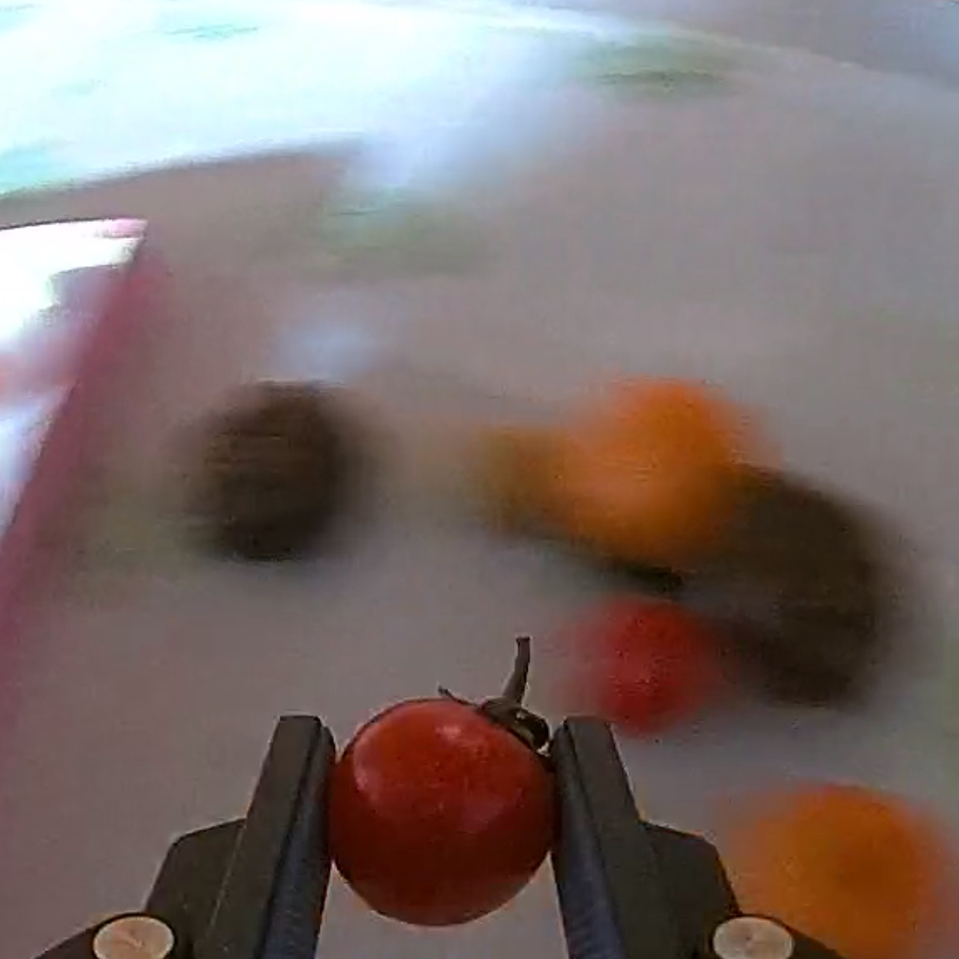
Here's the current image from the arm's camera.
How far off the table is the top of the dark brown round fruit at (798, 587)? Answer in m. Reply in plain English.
It reaches 0.031 m.

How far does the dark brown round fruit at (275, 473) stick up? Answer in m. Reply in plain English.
I'd say 0.025 m.

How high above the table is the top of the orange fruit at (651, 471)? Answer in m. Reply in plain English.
Its top is 0.034 m up.

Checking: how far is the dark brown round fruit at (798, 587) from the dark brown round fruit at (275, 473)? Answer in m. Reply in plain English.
Just about 0.116 m.

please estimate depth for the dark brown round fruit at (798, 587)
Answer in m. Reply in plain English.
Around 0.185 m.

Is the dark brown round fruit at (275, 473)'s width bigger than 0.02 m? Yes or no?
yes

